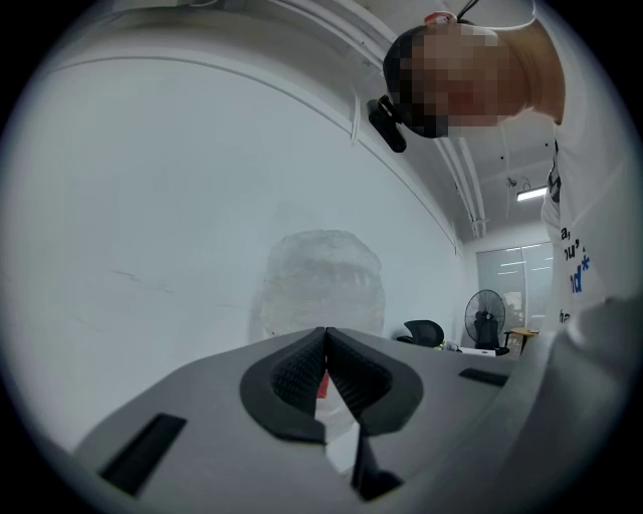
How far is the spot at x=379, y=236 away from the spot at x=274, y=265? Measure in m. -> ~0.601 metres.
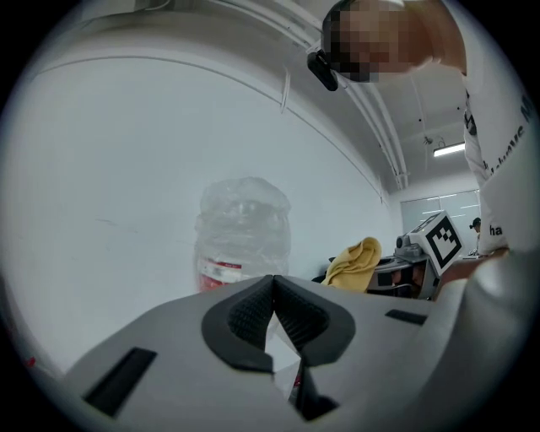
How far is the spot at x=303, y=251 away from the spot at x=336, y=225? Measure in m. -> ~0.394 metres.
